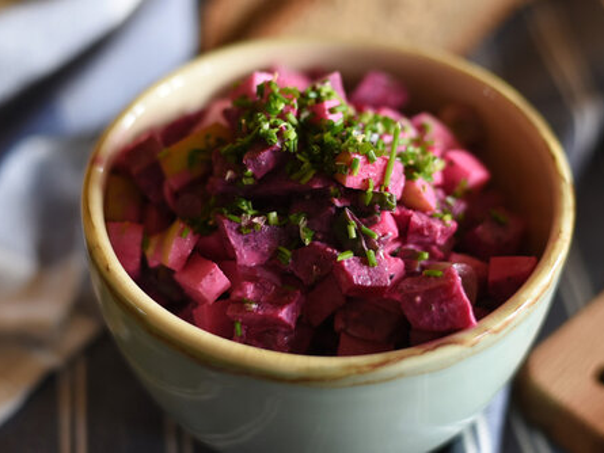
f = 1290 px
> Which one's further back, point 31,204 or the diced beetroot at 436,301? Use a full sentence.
Between the diced beetroot at 436,301 and point 31,204, the one that lies farther from the camera is point 31,204.
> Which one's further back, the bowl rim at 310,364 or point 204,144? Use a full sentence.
Between point 204,144 and the bowl rim at 310,364, the one that lies farther from the camera is point 204,144.
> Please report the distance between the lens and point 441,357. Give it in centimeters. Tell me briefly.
Point 441,357 has a depth from the camera of 32.0 centimeters.
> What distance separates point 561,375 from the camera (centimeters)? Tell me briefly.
The range from the camera to point 561,375 is 40.6 centimeters.
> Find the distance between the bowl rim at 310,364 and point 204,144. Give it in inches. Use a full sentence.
The bowl rim at 310,364 and point 204,144 sit about 3.2 inches from each other.
